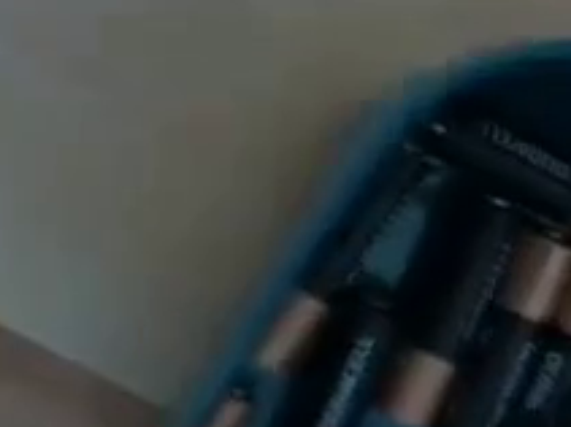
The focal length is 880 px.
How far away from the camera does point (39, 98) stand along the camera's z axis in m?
0.167

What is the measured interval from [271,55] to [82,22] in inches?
1.27

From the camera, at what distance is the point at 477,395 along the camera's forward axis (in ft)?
0.566

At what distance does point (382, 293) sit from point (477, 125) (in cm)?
3.9

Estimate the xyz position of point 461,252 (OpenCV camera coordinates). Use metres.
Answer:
(0.034, 0.008, 0.169)

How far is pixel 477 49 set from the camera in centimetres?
16.9

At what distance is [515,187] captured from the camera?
0.530 feet

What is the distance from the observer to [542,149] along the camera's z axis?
0.160 m

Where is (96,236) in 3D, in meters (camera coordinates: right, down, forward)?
(-0.034, 0.005, 0.174)

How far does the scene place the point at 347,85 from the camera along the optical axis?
169mm

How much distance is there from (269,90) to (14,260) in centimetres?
5.6

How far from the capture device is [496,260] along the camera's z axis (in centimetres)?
16.7

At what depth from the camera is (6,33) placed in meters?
0.164

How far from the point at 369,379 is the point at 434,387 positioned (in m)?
0.013

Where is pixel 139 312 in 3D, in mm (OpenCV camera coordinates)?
(-27, 19, 179)

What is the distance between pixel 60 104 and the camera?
6.61 inches

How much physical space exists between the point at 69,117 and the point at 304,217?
4.5 cm
